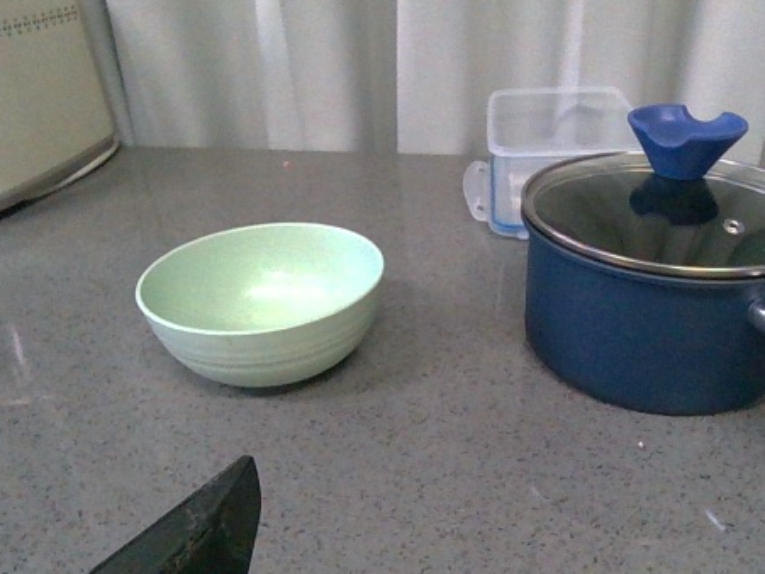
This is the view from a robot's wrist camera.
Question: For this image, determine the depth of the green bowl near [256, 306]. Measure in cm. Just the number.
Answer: 42.4

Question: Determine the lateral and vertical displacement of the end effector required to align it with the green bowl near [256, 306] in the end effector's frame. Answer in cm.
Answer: 14.3 left, 13.3 down

